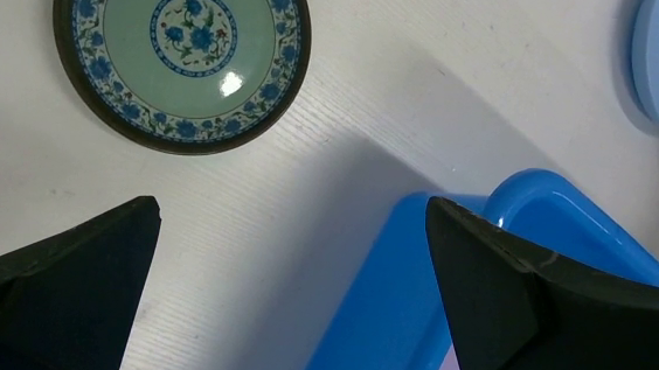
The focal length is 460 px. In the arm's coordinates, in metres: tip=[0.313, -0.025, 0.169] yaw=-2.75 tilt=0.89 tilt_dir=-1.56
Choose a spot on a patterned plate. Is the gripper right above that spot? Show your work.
Patterned plate: pixel (181, 21)
Going straight down, the gripper lands at: (203, 162)
Error right in the picture ≈ -0.012 m
Error up in the picture ≈ 0.087 m
Picture right, in the arm's axes = (cos(yaw), sin(yaw)) = (cos(-2.75), sin(-2.75)) = (-0.924, -0.382)
Picture up, in the arm's axes = (-sin(yaw), cos(yaw)) = (0.382, -0.924)
Move = error right × picture right + error up × picture up = -0.012 × (-0.924, -0.382) + 0.087 × (0.382, -0.924) = (0.044, -0.076) m
Target = tip + move = (0.313, -0.025) + (0.044, -0.076) = (0.357, -0.101) m
Length of the move = √(0.044² + (-0.076)²) = 0.088 m
Lined up (within 0.02 m)? 0.088 ≥ 0.02, so no
